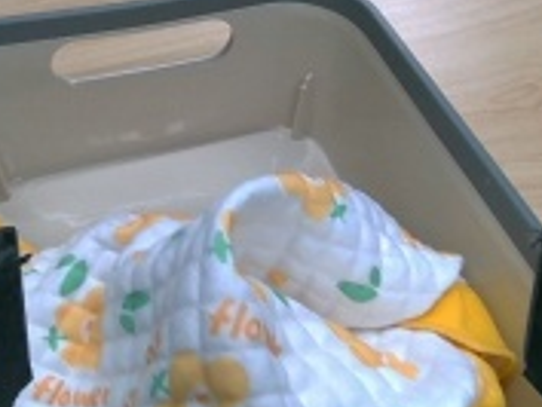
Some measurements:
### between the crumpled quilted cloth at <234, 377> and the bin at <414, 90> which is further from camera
the bin

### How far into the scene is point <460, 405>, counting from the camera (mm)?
approximately 174 mm

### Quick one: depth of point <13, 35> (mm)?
approximately 268 mm

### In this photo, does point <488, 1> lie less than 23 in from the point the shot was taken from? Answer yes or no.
yes

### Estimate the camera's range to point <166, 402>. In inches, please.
approximately 6.4 in

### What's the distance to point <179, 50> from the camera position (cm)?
approximately 39.5 cm

